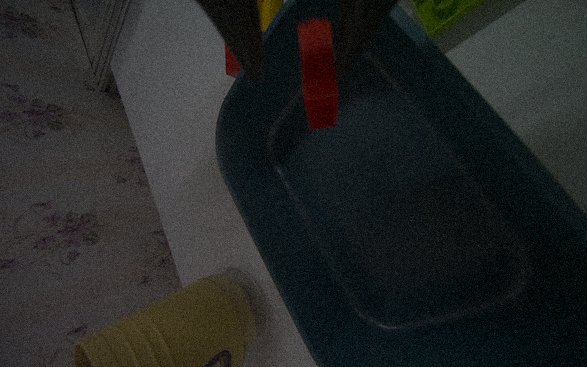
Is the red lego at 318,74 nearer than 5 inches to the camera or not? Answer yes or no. Yes.
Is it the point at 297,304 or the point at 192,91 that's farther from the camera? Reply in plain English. I'd go with the point at 192,91.
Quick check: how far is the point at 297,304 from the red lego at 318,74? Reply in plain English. The distance is about 6.0 inches.
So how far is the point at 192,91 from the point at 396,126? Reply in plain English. roughly 11.4 inches
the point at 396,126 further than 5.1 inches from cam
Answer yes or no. Yes.
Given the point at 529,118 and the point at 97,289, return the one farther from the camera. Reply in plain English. My answer is the point at 97,289.
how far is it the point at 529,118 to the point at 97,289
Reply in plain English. Estimated: 23.4 inches.
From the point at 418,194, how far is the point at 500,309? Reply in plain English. Around 3.3 inches.
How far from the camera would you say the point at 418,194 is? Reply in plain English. I'd estimate 6.3 inches.
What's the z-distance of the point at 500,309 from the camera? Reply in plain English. Close to 5.3 inches.
